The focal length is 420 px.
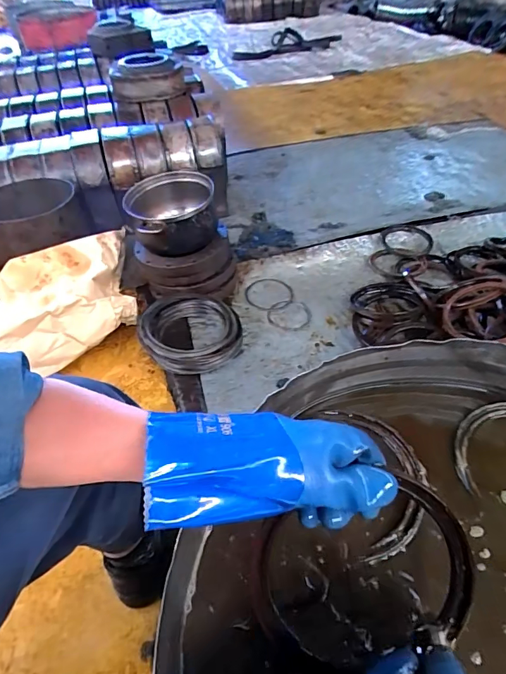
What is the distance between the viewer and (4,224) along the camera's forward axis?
3.301 ft

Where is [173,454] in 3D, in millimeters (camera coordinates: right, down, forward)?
(-55, 82, 292)

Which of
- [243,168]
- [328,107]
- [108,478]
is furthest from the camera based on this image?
[328,107]

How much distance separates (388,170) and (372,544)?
5.619ft

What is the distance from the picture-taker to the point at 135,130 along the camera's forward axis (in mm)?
1305

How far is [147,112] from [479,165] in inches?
55.59

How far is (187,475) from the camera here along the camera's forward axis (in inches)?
11.20

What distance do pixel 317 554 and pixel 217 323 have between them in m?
0.673

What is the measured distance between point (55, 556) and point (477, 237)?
56.66 inches

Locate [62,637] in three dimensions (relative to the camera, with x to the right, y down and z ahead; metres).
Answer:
(-0.287, 0.453, 0.630)

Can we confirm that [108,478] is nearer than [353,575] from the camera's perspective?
Yes

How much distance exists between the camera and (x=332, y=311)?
108.8 cm

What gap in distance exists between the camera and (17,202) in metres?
1.135

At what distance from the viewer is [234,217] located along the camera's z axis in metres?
1.420

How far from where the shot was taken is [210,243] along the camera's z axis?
1.001 m

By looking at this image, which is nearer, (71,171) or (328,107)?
(71,171)

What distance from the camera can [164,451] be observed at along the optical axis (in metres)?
0.295

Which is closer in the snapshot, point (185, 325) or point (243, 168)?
point (185, 325)

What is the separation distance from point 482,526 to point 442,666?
0.673 ft

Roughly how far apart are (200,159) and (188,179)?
320 mm

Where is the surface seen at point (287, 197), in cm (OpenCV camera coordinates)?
(12.6, -51.1, 153.2)

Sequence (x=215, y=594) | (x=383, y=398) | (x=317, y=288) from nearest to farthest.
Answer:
(x=215, y=594) → (x=383, y=398) → (x=317, y=288)

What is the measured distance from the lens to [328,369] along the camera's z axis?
510 mm
